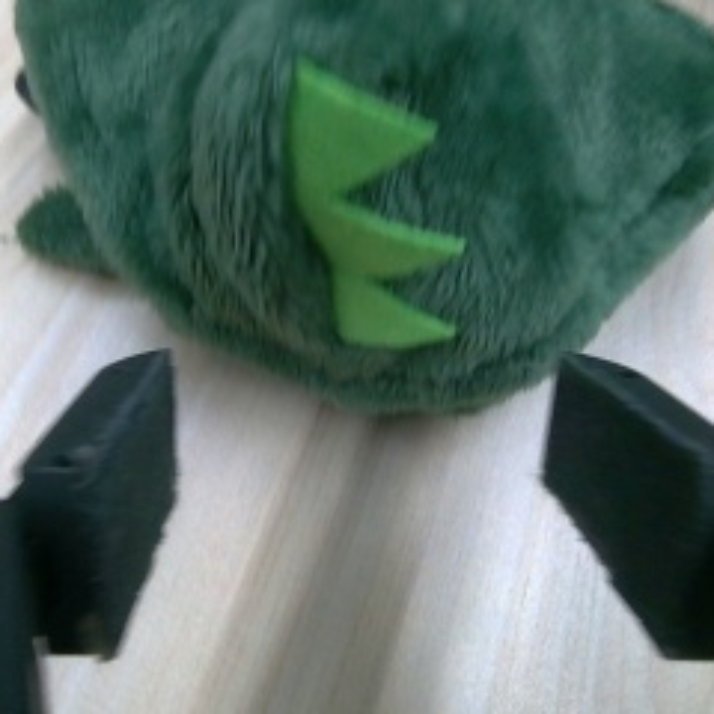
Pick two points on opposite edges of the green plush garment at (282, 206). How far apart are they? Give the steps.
Real span ≈ 15.6 cm
Edges: (34, 206), (709, 206)
Span in pixels = 709 − 34 = 675 px
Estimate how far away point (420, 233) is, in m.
0.094
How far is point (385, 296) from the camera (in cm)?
10.0
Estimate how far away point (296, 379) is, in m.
0.130
